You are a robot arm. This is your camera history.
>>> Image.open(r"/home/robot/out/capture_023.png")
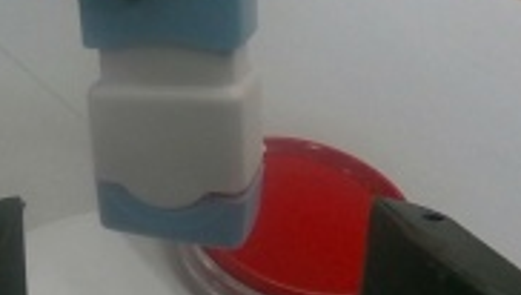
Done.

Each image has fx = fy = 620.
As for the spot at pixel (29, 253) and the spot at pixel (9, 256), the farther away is the spot at pixel (29, 253).
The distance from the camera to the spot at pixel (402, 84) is 32 cm.
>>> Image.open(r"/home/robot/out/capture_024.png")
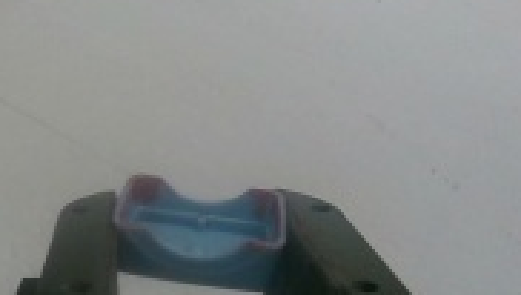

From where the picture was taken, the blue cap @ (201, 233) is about 8 cm away.
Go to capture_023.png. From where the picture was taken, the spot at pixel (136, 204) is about 8 cm away.
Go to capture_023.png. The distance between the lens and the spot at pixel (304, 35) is 34 cm.
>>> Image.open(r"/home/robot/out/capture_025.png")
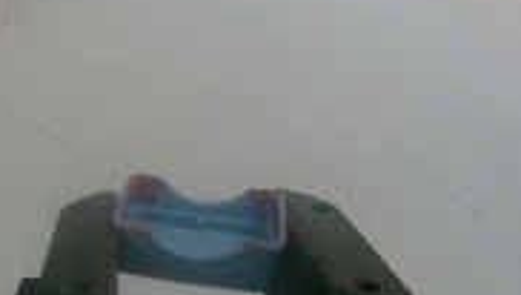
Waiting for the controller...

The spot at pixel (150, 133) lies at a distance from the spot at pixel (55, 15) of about 8 cm.
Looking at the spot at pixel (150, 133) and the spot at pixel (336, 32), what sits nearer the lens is the spot at pixel (150, 133).
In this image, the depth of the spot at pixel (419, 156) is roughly 24 cm.
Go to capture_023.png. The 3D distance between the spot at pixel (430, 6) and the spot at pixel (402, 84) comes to 10 cm.
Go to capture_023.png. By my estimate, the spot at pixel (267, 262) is 19 cm from the camera.
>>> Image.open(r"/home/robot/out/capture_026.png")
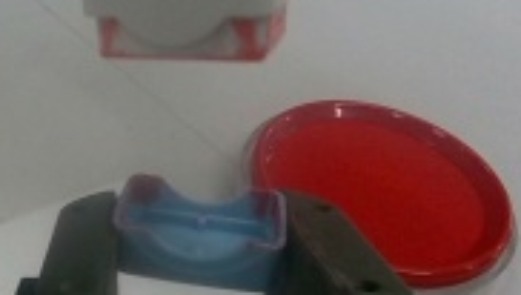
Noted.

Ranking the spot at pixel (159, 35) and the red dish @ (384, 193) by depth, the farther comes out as the red dish @ (384, 193).
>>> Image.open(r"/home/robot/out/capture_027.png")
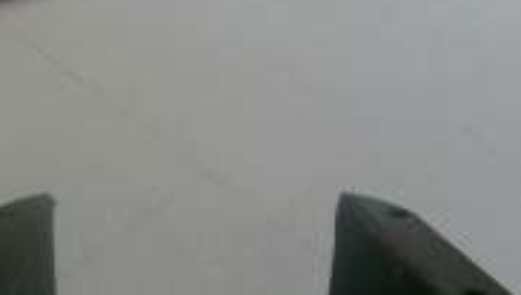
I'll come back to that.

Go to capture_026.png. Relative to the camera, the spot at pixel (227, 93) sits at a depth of 24 cm.
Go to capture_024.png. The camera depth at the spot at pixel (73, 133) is 20 cm.
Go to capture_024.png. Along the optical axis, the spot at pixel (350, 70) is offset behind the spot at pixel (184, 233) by 19 cm.
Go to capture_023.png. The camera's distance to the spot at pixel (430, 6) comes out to 40 cm.
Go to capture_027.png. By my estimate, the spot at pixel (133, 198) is 17 cm from the camera.
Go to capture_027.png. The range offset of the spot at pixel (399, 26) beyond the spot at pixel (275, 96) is 5 cm.
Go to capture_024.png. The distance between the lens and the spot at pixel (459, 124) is 25 cm.
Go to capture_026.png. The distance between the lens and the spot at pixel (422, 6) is 33 cm.
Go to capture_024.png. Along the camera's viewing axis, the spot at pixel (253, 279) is 8 cm out.
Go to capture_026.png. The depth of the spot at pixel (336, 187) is 19 cm.
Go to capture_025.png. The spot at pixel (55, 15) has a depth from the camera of 26 cm.
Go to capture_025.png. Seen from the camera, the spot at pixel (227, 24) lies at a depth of 28 cm.
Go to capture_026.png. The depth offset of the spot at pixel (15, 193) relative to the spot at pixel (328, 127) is -3 cm.
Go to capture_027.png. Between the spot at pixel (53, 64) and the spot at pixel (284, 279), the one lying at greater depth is the spot at pixel (53, 64).
